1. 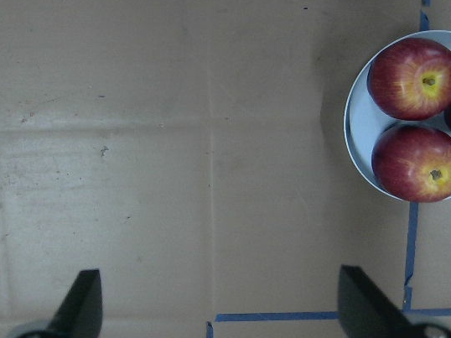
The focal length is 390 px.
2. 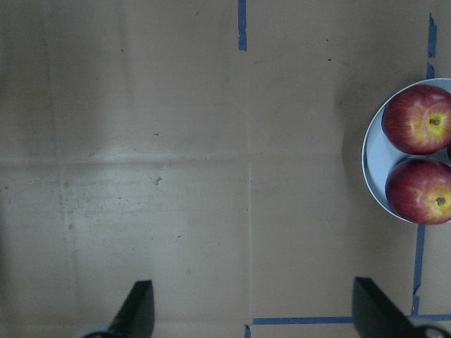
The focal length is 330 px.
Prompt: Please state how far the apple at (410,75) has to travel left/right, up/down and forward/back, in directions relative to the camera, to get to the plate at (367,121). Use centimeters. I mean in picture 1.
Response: left 1.0, down 3.9, forward 6.7

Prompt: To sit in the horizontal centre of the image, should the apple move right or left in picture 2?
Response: left

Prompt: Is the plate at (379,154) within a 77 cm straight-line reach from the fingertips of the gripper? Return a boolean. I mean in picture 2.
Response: True

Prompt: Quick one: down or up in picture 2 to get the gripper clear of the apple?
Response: down

